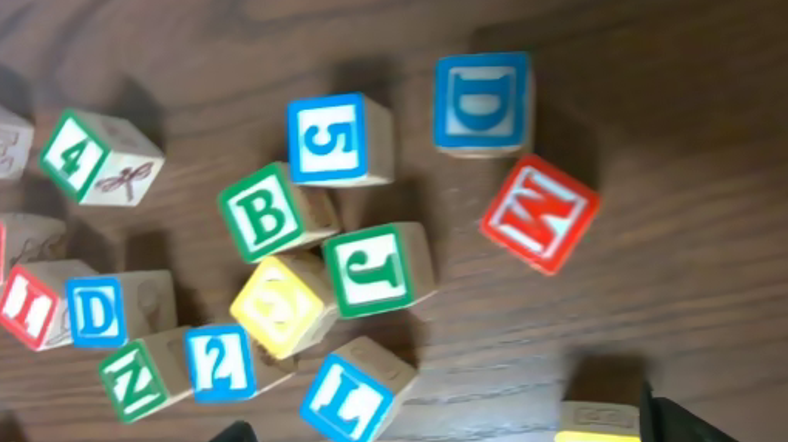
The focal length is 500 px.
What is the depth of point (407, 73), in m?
0.201
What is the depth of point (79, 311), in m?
0.217
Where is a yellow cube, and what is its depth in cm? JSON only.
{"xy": [285, 309], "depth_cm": 19.1}
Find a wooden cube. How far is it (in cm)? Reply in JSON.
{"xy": [99, 158], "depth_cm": 20.8}
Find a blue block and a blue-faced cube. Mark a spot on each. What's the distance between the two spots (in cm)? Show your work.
Blue block: at (346, 404), depth ≈ 18.7 cm
Blue-faced cube: at (340, 125), depth ≈ 17.8 cm
Offset in the image plane ≈ 10.1 cm
Depth offset = 18.7 − 17.8 = 0.9 cm
Total distance = √(offset in the image plane² + depth offset²) = √(10.1² + 0.9²) = 10.1 cm
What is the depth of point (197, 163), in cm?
23.1
